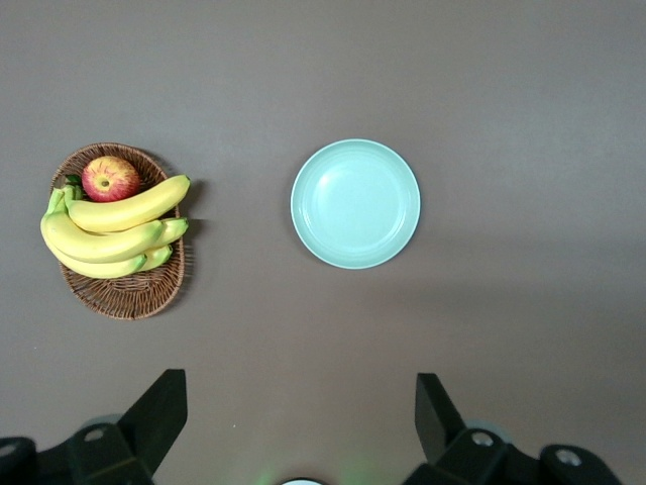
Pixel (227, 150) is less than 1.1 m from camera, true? yep
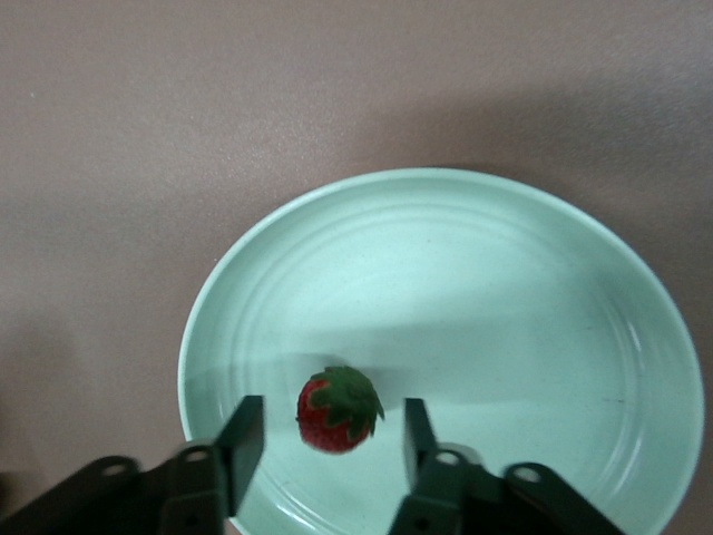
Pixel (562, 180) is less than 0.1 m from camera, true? nope
